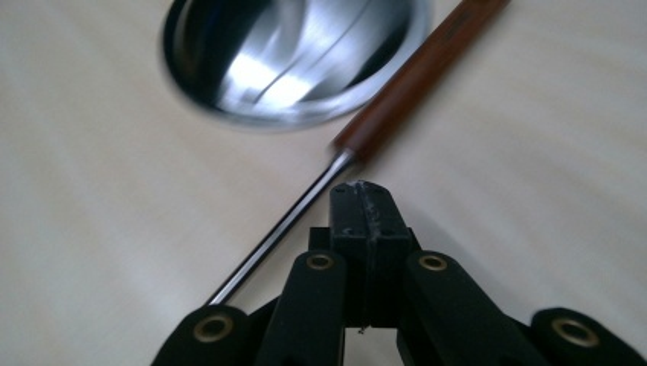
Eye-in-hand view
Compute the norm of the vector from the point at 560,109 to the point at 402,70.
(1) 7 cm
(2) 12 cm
1
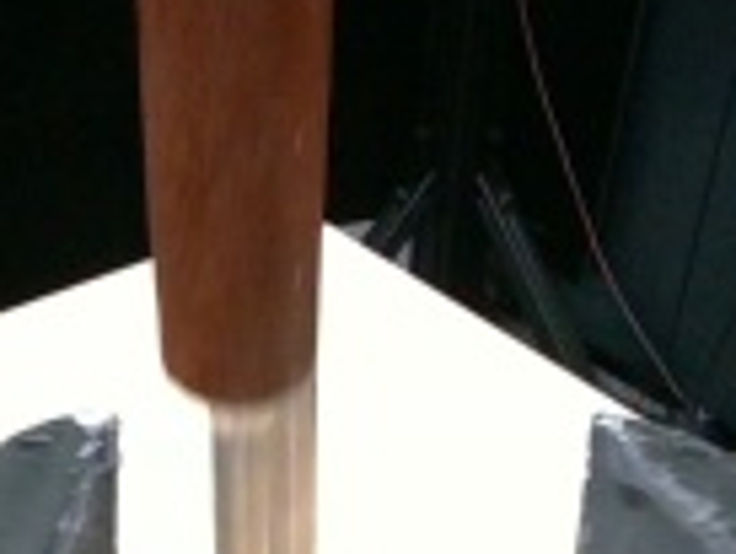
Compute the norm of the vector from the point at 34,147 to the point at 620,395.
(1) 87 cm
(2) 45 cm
1
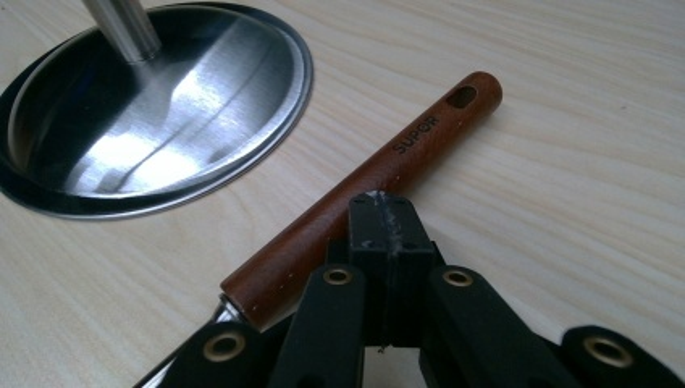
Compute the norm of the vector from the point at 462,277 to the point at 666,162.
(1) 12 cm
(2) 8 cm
1
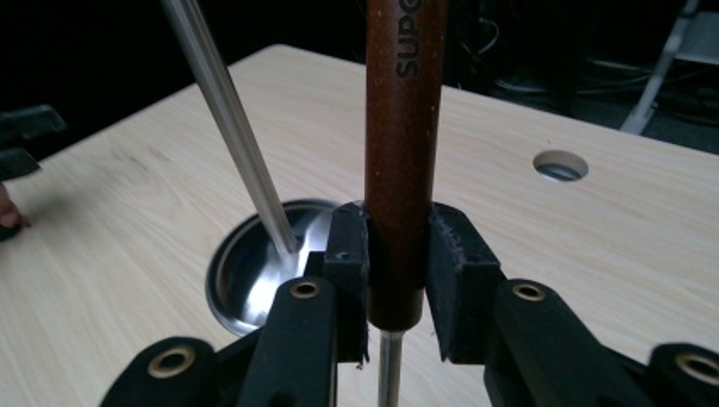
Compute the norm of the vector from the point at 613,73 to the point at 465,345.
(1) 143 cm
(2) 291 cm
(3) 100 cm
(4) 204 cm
4
